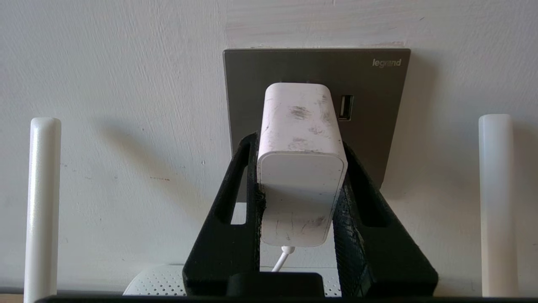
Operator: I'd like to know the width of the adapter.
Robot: 1.2 inches
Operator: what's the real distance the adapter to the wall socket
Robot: 2.5 inches
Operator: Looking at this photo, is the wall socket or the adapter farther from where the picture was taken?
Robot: the wall socket
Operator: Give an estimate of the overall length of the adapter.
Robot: 2.7 inches
